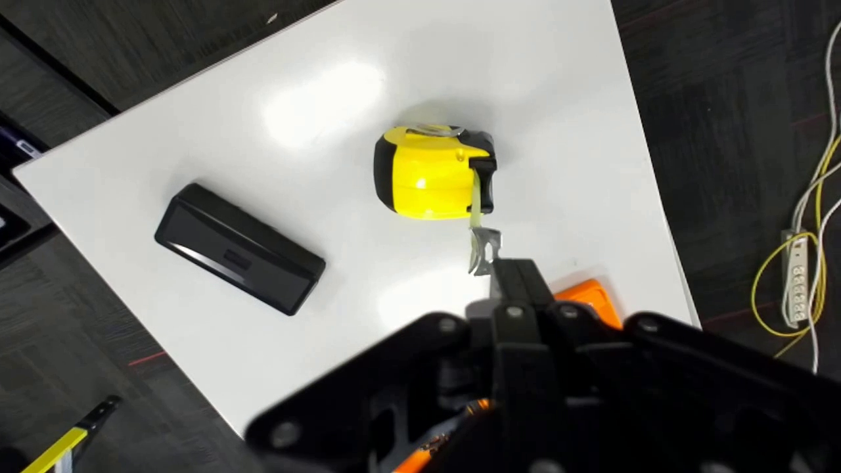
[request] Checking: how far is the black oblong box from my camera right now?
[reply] The black oblong box is at a depth of 36.0 cm.
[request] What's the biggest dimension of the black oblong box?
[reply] End to end, the black oblong box spans about 12.0 cm.
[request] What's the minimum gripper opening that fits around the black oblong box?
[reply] From the image, the width of the black oblong box is estimated at 5.3 cm.
